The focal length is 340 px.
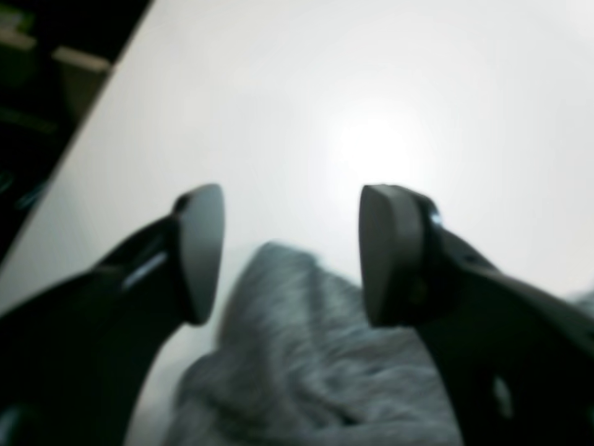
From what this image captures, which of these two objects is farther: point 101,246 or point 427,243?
point 101,246

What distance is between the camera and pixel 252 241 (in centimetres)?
24.0

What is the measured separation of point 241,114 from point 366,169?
0.354ft

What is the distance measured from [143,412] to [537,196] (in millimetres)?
314

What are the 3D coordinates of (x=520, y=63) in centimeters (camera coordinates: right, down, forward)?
(19.0, -13.6, 28.6)

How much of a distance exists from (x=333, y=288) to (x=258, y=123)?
14.1 cm

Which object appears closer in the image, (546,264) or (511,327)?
(511,327)

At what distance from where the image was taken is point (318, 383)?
0.642 feet

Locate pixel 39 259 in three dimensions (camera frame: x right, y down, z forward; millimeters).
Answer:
(-182, 26, 235)

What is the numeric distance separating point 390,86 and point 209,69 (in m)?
0.151

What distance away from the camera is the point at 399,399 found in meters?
0.201

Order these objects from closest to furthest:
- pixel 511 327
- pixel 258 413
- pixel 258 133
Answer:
pixel 511 327
pixel 258 413
pixel 258 133

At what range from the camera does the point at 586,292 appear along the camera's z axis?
234 mm

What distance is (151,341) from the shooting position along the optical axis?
0.250 ft

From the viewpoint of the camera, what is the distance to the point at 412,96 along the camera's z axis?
27.4cm

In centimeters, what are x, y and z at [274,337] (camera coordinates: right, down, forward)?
(-1.3, 6.7, 19.6)

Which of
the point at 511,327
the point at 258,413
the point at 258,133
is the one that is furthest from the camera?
the point at 258,133

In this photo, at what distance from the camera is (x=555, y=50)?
29.2 centimetres

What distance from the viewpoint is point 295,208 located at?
24.7cm

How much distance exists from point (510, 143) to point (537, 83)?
6.6 cm

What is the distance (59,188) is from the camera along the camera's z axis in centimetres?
25.1

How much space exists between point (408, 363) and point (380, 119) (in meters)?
0.179

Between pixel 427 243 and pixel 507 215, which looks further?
pixel 507 215
